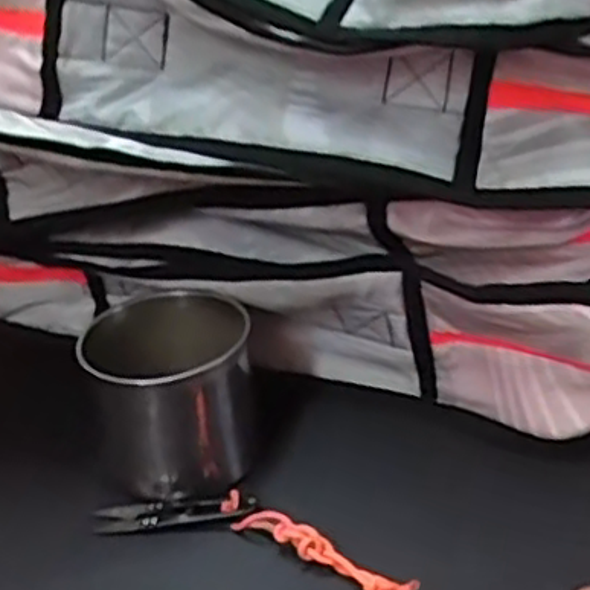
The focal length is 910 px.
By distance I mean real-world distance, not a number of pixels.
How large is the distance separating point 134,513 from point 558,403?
0.26 meters

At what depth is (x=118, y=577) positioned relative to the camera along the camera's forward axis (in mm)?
499

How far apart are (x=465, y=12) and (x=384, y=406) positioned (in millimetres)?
270

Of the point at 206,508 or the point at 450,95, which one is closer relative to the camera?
the point at 450,95

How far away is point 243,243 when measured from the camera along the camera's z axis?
1.993ft

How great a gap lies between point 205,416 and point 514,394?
0.18 metres

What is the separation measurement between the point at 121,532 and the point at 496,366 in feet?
0.79

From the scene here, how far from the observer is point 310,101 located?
1.652ft

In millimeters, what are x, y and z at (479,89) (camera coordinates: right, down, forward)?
(96, -108, 475)

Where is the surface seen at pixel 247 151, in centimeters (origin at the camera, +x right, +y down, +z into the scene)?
(-2.7, -8.0, 51.2)

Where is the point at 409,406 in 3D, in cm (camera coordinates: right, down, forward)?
(7.6, 7.4, 60.5)

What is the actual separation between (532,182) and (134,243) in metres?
0.27

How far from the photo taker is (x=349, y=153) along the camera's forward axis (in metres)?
0.50

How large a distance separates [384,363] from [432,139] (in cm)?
17.1

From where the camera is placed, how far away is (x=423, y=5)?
0.45 meters

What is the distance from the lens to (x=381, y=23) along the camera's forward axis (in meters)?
0.46

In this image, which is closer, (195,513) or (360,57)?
(360,57)

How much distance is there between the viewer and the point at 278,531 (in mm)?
502

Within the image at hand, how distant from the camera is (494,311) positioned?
506mm

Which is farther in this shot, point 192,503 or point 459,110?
point 192,503

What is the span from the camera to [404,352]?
58.8 centimetres
